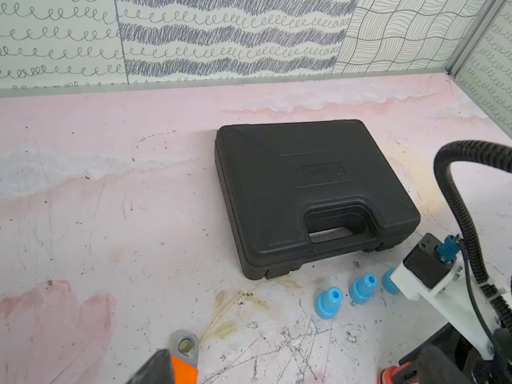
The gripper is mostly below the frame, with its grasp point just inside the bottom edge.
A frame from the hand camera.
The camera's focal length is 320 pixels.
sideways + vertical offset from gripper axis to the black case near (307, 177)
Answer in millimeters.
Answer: right 14 millimeters, then down 81 millimeters
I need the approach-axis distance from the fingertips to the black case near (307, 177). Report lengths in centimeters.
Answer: 29.6 centimeters
